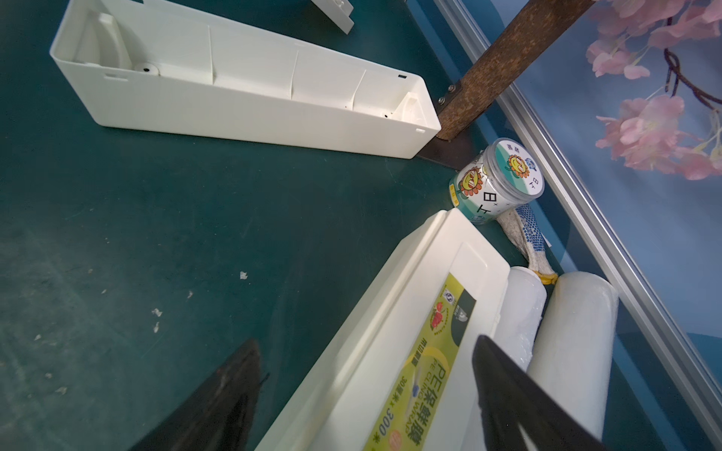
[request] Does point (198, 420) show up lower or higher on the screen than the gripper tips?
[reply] Point (198, 420) is lower in the image.
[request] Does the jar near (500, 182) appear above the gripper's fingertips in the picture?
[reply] Yes.
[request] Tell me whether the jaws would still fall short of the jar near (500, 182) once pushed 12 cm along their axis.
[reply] Yes.
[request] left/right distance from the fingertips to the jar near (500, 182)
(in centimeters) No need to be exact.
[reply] I'd say 17 cm right.
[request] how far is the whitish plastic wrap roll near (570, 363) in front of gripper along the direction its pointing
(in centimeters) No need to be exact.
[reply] Roughly 12 cm.
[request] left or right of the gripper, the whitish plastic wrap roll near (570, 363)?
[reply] I'm going with right.
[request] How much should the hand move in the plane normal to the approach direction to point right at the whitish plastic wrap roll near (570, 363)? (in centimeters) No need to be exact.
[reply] It's 22 cm right and 17 cm down in the gripper's frame.
